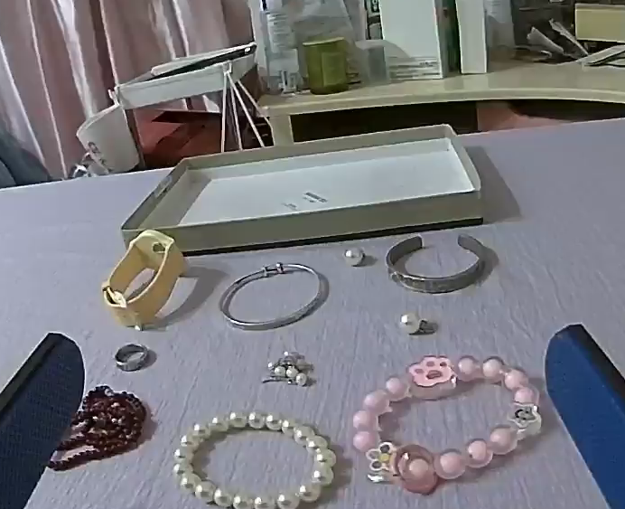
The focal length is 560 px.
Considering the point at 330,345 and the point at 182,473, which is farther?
the point at 330,345

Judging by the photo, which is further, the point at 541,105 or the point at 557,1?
the point at 557,1

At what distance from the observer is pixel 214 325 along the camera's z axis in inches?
14.04

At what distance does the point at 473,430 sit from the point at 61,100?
52.86 inches

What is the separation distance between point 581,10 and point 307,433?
1.05 m

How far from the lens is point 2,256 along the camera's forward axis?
513mm

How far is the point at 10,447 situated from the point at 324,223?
1.167ft

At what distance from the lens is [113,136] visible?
35.33 inches

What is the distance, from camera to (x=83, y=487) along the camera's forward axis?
240 millimetres

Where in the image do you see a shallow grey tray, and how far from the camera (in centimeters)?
(317, 186), 54.3 centimeters

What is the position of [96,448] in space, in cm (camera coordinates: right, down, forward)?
(-11.1, 10.4, 26.4)

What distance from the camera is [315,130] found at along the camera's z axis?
3.247 ft

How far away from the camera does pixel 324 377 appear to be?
0.30 metres

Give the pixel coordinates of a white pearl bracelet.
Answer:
(256,464)

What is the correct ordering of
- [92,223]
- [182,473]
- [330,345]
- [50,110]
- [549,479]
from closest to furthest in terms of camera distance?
[549,479] → [182,473] → [330,345] → [92,223] → [50,110]

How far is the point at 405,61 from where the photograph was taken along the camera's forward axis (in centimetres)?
97.3

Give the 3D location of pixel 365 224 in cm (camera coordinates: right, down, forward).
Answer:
(4.0, -2.3, 42.4)

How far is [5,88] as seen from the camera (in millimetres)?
1286

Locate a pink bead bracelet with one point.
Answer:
[448,424]

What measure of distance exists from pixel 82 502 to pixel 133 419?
0.06m
